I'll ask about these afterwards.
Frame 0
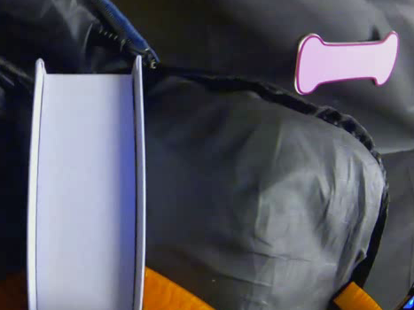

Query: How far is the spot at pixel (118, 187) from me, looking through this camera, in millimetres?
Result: 92
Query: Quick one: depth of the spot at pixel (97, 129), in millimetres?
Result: 94
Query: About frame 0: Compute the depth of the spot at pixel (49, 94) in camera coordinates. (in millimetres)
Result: 89
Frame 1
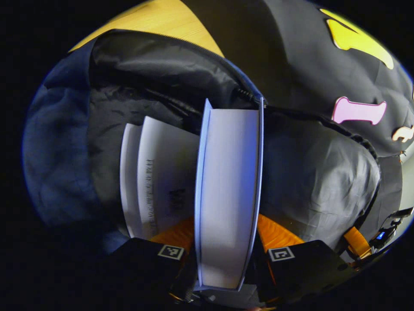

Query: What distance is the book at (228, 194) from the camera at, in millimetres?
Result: 93
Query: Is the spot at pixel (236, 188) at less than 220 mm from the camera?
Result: yes
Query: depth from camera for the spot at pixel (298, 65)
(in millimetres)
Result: 231
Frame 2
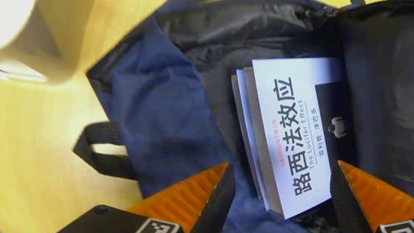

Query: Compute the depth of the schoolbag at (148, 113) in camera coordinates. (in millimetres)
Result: 219
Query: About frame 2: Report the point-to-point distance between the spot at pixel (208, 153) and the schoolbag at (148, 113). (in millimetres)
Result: 69
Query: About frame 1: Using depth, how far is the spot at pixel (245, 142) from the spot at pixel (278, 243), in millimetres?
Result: 93
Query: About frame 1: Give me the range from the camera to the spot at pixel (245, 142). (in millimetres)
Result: 96
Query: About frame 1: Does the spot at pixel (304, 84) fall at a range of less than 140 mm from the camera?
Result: no
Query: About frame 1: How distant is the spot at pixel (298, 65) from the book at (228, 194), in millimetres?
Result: 411
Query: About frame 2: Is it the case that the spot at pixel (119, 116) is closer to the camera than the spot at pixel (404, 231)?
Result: no
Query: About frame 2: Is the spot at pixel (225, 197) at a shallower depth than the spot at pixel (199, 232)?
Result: no
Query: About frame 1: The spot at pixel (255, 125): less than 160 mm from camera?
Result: yes
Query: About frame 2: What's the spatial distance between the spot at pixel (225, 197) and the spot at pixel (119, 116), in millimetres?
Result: 134
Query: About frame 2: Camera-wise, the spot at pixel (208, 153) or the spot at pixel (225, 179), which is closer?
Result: spot at pixel (225, 179)
